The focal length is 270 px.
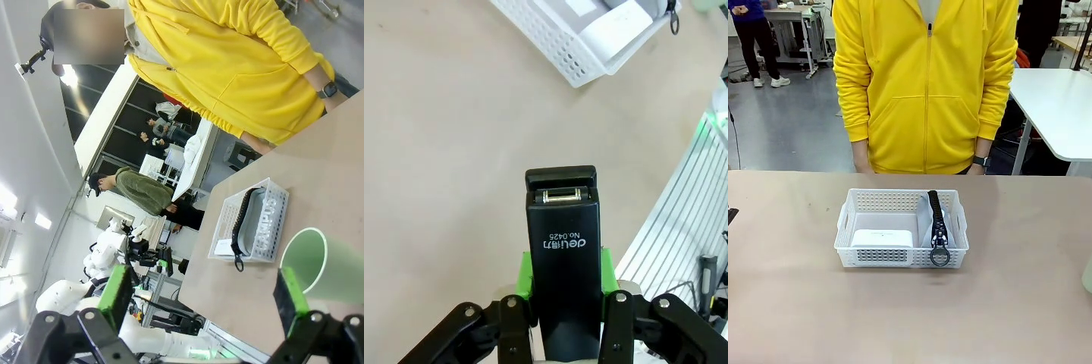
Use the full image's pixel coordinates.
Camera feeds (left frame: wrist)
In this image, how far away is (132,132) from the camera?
5970 millimetres

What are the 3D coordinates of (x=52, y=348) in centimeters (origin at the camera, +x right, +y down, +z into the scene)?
(-4.5, 5.7, 7.5)

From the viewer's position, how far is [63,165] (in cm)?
421.4

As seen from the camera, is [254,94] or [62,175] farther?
[62,175]

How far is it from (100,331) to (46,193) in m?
4.320

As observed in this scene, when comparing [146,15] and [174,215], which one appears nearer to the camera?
[146,15]

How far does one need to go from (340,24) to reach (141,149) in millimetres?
4605

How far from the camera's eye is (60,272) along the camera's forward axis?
16.653 feet

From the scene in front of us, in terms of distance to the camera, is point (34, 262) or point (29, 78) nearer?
point (29, 78)

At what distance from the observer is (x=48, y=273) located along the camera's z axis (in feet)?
16.436

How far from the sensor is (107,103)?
5.840m

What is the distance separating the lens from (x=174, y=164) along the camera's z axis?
4641mm

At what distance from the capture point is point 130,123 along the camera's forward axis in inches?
236.95

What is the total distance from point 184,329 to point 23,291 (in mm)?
3134

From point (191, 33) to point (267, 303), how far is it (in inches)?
28.30

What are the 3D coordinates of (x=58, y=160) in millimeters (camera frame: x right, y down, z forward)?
(-1884, -334, 3885)

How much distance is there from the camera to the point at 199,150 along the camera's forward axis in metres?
2.154
